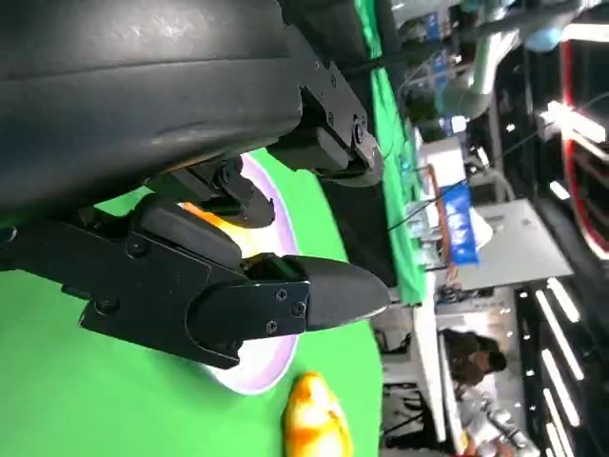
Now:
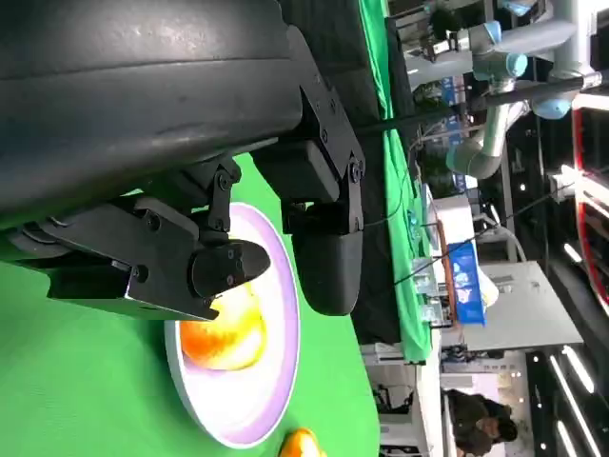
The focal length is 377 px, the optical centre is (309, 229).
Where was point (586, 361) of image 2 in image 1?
[572, 292]
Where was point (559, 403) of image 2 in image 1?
[544, 333]
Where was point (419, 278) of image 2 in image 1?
[412, 223]
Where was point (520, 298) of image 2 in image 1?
[512, 236]
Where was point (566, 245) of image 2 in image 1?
[553, 183]
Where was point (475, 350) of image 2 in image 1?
[468, 290]
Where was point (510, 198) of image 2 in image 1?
[498, 138]
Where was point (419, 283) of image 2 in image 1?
[413, 227]
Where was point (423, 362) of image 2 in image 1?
[420, 304]
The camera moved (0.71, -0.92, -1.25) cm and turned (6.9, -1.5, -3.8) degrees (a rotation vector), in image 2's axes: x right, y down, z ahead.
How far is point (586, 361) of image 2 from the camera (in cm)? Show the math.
Same point in image 1: (572, 292)
Lens distortion: small
Without the rotation = (572, 292) rotated by (-6.9, 1.5, 3.8) degrees = (589, 360)
Parallax in x = 589 - 586 = 3 px, too small to triangulate
Depth ≈ 427.2 cm
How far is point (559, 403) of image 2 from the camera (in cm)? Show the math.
Same point in image 1: (544, 333)
Lens distortion: small
Without the rotation = (544, 333) rotated by (-6.9, 1.5, 3.8) degrees = (560, 403)
Parallax in x = 560 - 559 = 1 px, too small to triangulate
Depth ≈ 421.7 cm
